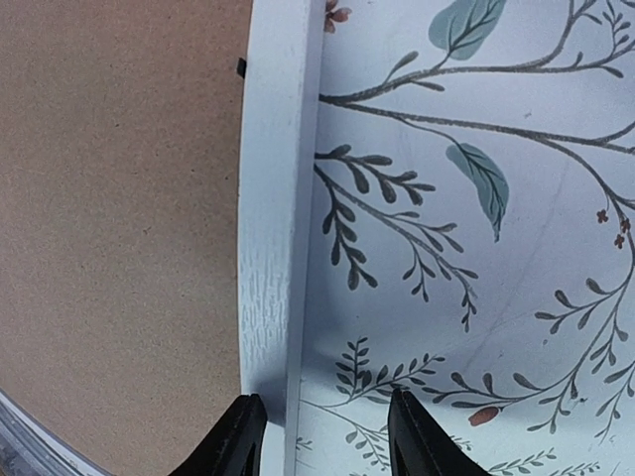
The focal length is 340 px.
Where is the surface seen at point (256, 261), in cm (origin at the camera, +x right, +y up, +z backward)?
(-1.7, -0.7, -9.0)

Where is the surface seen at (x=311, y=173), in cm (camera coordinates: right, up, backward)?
(-0.2, 1.7, -8.9)

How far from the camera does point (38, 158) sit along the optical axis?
4.16 inches

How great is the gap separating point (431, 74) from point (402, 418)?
0.296 feet

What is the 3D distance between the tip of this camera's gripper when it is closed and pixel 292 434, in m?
0.030

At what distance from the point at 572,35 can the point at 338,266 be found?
0.097 m

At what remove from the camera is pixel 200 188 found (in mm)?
90

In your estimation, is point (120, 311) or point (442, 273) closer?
point (442, 273)

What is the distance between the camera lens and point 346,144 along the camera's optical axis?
0.087 meters

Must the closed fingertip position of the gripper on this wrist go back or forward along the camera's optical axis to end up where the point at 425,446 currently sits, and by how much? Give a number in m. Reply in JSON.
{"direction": "back", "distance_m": 0.031}

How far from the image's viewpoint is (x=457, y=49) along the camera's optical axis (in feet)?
0.243

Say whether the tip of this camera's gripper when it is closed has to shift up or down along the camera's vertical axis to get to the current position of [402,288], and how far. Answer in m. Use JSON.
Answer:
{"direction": "up", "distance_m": 0.038}

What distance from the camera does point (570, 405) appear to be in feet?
0.284

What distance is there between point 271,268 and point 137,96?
0.067 m

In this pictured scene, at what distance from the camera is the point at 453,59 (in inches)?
2.96

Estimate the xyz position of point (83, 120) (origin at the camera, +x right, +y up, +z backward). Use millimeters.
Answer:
(-84, 41, -95)

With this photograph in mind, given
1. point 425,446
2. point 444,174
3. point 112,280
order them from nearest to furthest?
point 425,446, point 444,174, point 112,280

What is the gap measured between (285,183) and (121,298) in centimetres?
7.7

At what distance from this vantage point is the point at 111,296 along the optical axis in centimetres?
10.9

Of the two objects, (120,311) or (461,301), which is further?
(120,311)

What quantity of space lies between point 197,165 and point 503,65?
0.287 feet

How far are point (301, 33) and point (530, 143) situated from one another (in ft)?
0.215

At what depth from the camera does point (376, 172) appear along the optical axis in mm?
87

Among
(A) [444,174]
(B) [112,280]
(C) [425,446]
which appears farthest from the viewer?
(B) [112,280]

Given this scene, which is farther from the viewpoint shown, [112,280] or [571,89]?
[112,280]

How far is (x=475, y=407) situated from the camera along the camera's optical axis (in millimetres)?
95

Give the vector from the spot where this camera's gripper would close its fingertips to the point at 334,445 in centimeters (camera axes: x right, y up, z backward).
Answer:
(0.4, -2.8, -1.9)
